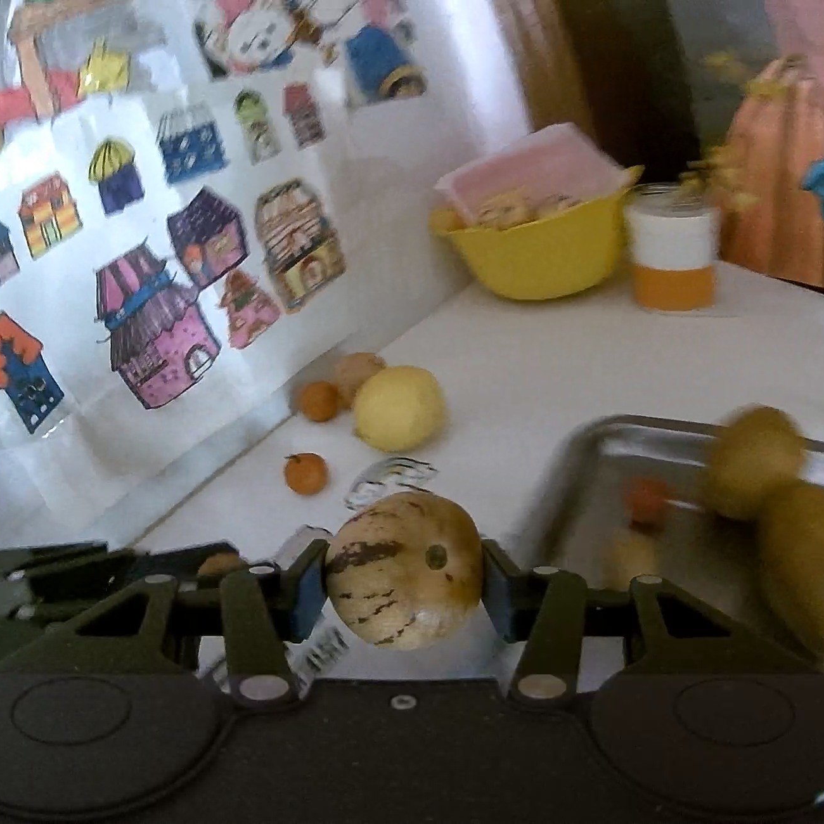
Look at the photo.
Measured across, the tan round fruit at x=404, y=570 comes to 4 centimetres.
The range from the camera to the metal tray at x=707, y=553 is 19 centimetres.
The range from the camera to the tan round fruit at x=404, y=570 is 11 centimetres.
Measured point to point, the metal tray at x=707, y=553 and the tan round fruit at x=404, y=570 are 17 centimetres apart.
